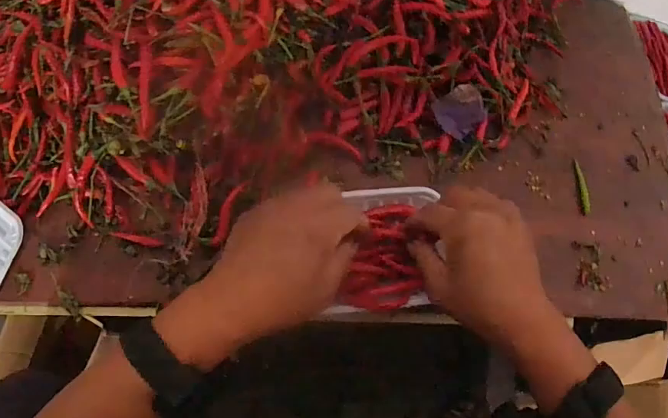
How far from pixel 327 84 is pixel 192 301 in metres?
0.224

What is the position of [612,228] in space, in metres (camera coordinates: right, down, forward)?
(0.266, 0.003, 0.397)

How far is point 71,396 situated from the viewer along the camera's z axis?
23.1cm

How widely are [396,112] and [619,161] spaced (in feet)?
0.772

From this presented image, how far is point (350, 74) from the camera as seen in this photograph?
15.88 inches

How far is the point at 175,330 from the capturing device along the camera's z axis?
262 millimetres

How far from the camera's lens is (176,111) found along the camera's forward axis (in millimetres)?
366

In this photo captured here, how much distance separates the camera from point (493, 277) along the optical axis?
11.64 inches

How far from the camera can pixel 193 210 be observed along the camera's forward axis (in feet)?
1.237

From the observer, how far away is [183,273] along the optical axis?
0.375 meters

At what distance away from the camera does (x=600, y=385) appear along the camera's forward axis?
246 mm

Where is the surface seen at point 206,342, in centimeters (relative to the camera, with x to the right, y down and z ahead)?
(-7.5, 7.6, 25.9)

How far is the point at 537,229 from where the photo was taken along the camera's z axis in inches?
15.58

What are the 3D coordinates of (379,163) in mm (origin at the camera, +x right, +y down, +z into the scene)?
(39, -40, 408)
